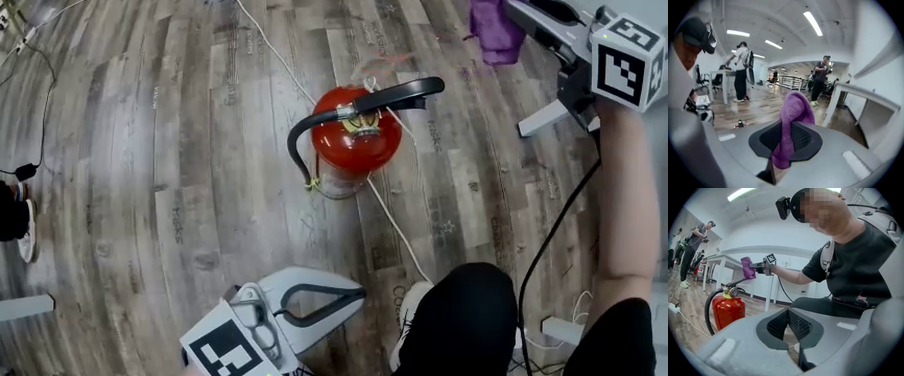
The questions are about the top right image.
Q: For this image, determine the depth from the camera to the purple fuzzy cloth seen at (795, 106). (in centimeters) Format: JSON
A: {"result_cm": 10}
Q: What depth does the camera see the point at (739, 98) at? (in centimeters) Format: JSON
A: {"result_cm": 114}
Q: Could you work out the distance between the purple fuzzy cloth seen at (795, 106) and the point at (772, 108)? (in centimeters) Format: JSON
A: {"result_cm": 120}
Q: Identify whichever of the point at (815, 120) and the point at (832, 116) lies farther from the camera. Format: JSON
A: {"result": "point at (832, 116)"}
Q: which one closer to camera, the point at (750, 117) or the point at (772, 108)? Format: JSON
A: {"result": "point at (750, 117)"}
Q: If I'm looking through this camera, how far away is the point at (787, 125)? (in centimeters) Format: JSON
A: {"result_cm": 10}
